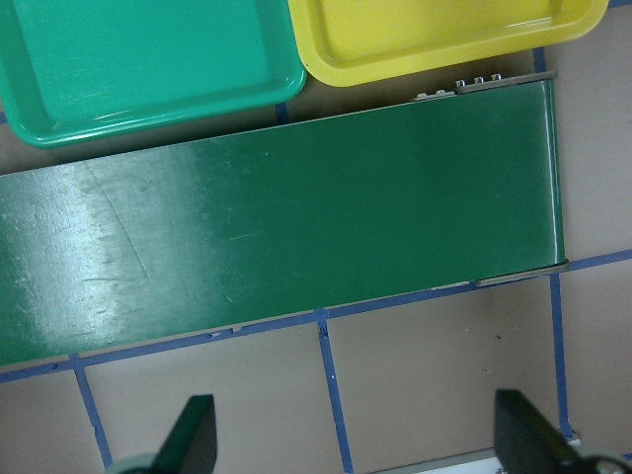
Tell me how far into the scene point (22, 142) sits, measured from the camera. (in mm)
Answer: 403
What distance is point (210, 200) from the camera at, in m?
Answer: 0.355
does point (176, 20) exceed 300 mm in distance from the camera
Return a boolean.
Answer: True
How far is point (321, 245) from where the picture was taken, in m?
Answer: 0.366
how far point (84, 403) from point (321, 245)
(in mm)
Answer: 300
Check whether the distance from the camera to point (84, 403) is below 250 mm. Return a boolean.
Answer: False
